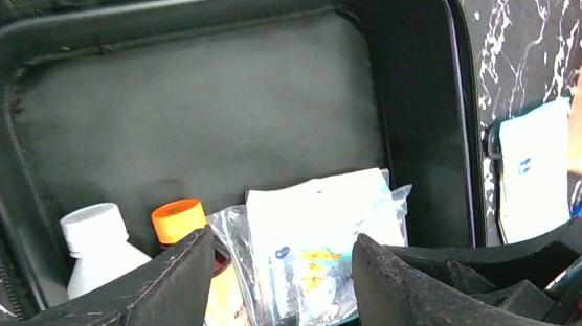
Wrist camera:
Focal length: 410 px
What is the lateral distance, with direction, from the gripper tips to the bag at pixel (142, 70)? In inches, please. Just about 3.2 in left.
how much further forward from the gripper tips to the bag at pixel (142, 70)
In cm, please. 12.1 cm in the pointing direction.
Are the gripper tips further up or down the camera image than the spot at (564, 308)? The gripper tips are further up in the camera image.
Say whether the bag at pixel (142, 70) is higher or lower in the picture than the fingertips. The bag at pixel (142, 70) is higher in the picture.
